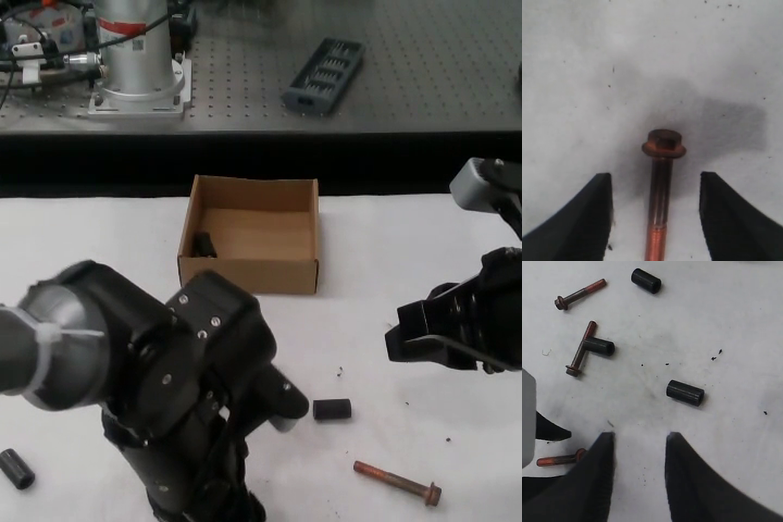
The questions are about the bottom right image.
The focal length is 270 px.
(1) Range to the spot at pixel (640, 285), in metres? A rough figure will do. Answer in JSON.
Solution: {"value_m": 0.32}
(2) Range to the black sleeve at pixel (685, 392), in metres? A rough figure will do. Answer in JSON.
Solution: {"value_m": 0.26}
(3) Range to the spot at pixel (759, 374), in metres? A rough figure will do. Answer in JSON.
Solution: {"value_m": 0.26}
(4) Range to the spot at pixel (605, 302), in metres? A rough figure will do. Answer in JSON.
Solution: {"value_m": 0.34}
(5) Range to the spot at pixel (757, 487), in metres? A rough figure will do. Answer in JSON.
Solution: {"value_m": 0.24}
